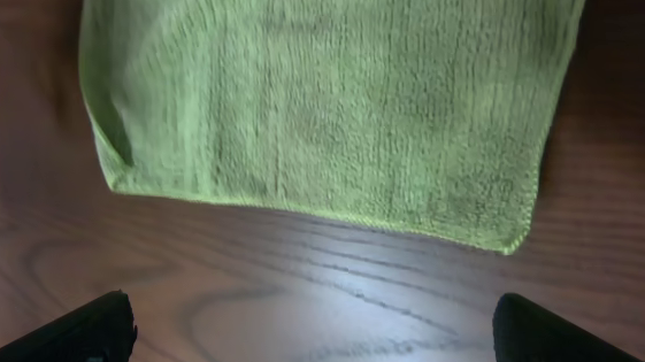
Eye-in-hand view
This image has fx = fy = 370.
I'd like to know the distance between point (23, 91) and point (0, 79).
A) 38 millimeters
B) 14 millimeters
C) 23 millimeters
Answer: A) 38 millimeters
What's the depth of point (23, 91) in this frame?
A) 478 millimeters
B) 311 millimeters
Answer: B) 311 millimeters
Work out how far point (452, 260) is from the camera's viewpoint.
A) 334 millimeters
B) 174 millimeters
Answer: B) 174 millimeters
Is point (267, 8) farther from the camera than point (0, 79)?
A) Yes
B) No
Answer: B) No
